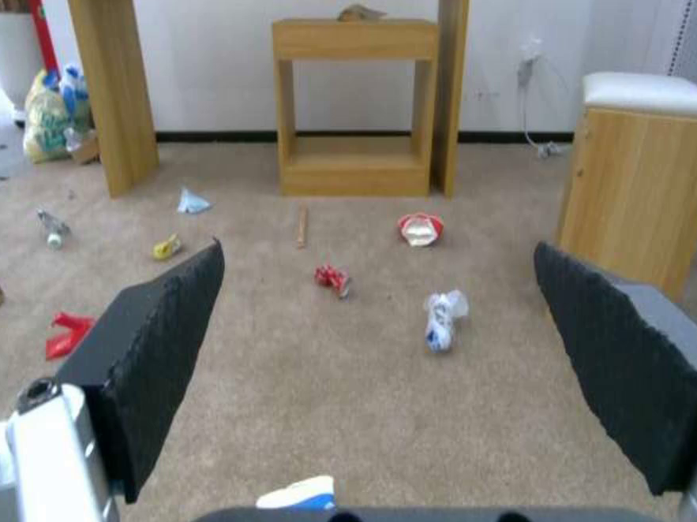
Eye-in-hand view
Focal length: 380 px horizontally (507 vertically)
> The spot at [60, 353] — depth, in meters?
0.840 m.
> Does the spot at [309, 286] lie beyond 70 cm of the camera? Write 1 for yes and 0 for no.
1
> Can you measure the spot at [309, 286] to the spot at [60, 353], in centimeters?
58.1 cm.
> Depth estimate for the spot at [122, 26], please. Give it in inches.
60.4 in.
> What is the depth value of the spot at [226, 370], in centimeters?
81.3 cm.
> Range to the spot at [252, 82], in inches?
78.0 in.
